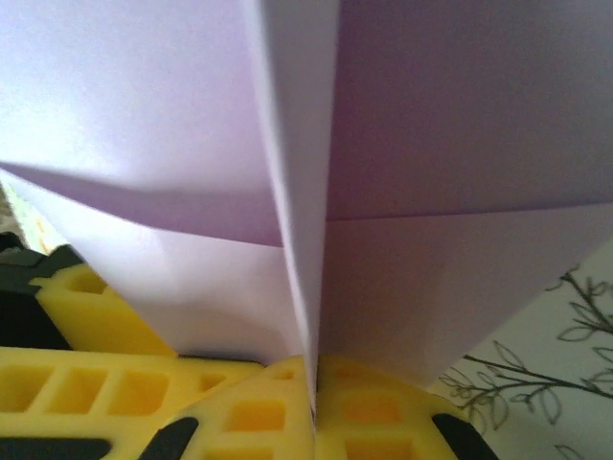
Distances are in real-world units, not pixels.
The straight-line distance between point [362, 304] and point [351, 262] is 0.009 m.
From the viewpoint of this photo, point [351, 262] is 0.069 m away.
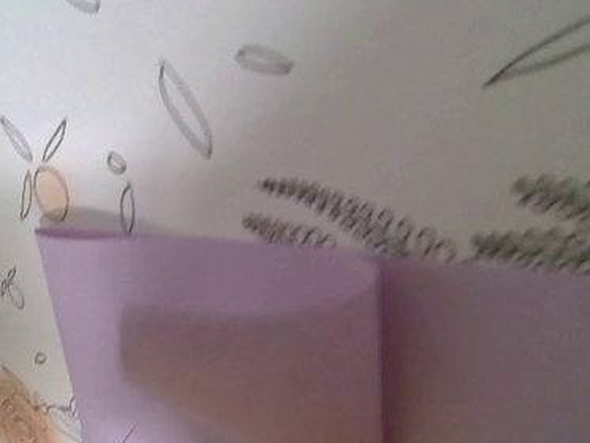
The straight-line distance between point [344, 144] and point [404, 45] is 0.012 m.
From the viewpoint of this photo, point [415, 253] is 0.066 m away.
